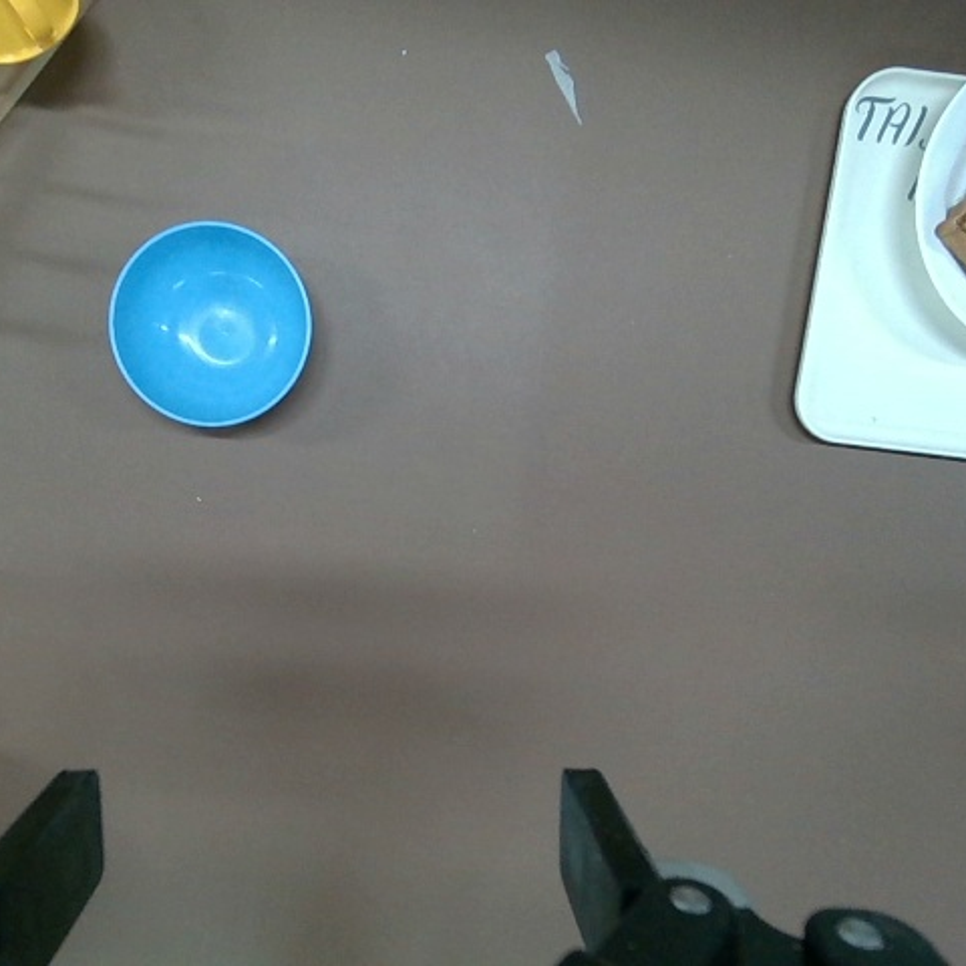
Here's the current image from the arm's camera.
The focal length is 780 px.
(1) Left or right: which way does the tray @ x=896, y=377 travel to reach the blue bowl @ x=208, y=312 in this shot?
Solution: left
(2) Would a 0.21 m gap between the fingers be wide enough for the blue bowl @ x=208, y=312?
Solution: yes
